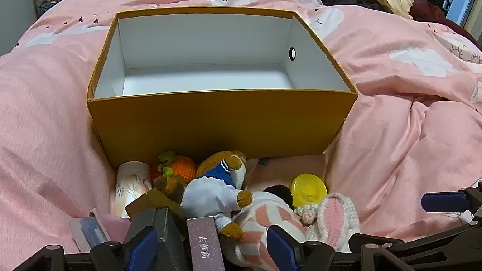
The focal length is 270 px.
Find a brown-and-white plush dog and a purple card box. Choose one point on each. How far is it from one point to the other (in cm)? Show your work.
Brown-and-white plush dog: at (212, 189), depth ≈ 22.8 cm
Purple card box: at (207, 257), depth ≈ 19.6 cm
Offset in the image plane ≈ 5.0 cm
Depth offset = 22.8 - 19.6 = 3.2 cm
Straight-line distance = √(offset in the image plane² + depth offset²) = √(5.0² + 3.2²) = 5.9 cm
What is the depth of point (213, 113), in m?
0.269
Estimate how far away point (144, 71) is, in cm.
43.8
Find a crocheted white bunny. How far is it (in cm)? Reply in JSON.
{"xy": [334, 219], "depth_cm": 22.9}
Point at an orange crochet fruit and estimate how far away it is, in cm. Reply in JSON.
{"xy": [182, 168], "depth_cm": 29.6}
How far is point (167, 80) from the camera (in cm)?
42.7
